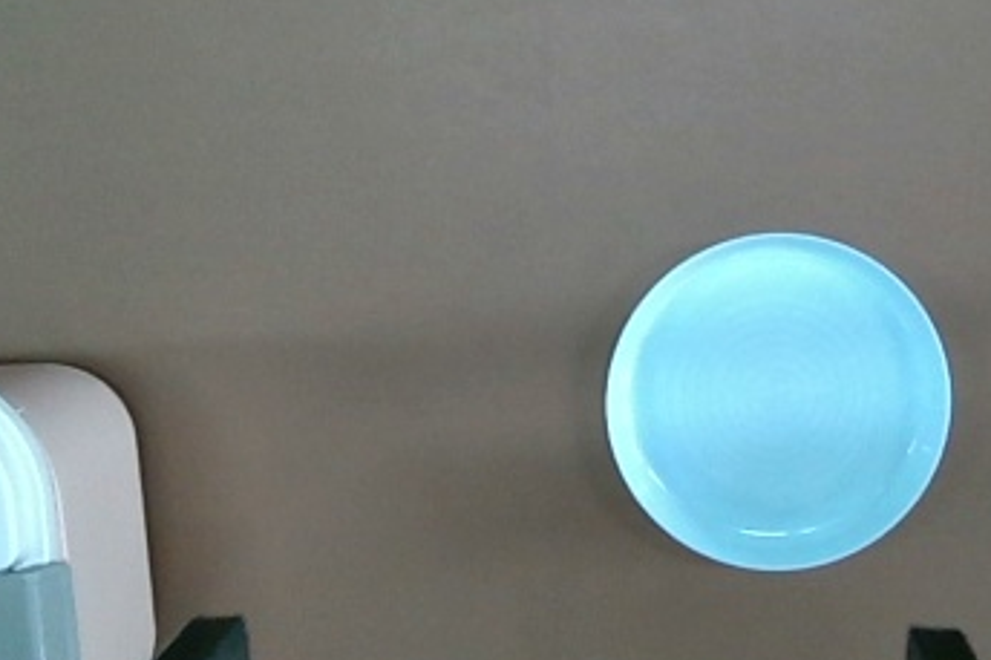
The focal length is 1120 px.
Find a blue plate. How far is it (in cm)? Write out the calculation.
Position in the image: (779, 373)
Edge pixels: (606, 402), (949, 402)
Apparent span = 949 - 606 = 343 px
Actual span ≈ 18.4 cm
Depth = focal length · actual span / apparent span = 1120 · 18.4 / 343 = 60.1 cm
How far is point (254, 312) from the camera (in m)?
0.609
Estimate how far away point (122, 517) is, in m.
0.570
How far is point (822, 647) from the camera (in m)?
0.627
